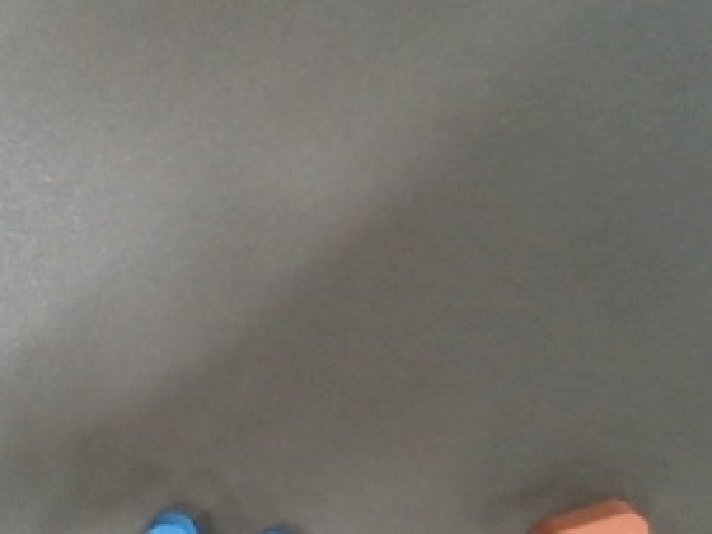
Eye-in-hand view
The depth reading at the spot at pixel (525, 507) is 20.1 cm.
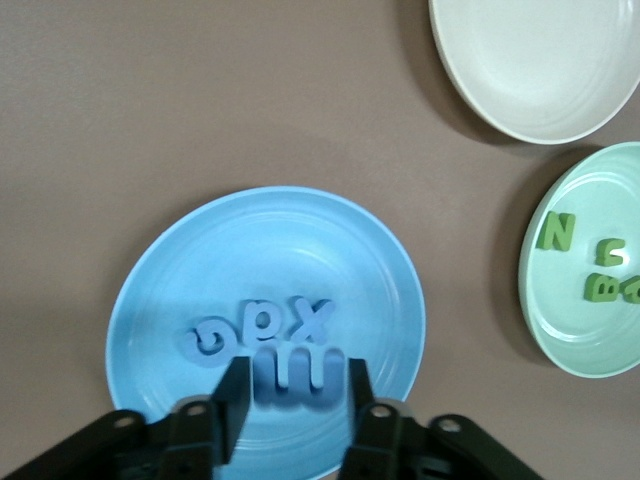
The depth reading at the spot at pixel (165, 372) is 23.8 cm.
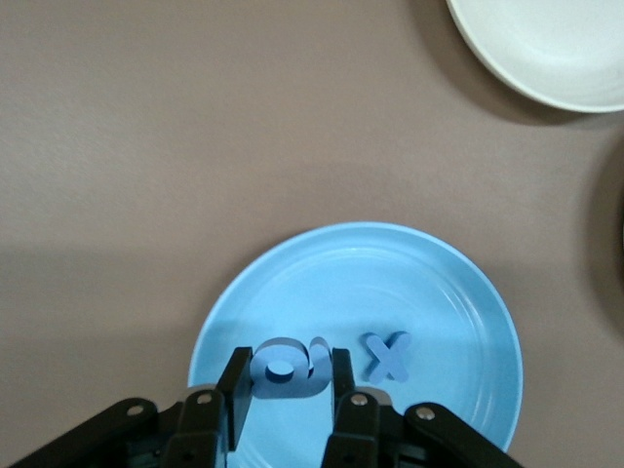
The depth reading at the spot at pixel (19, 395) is 22.3 cm.
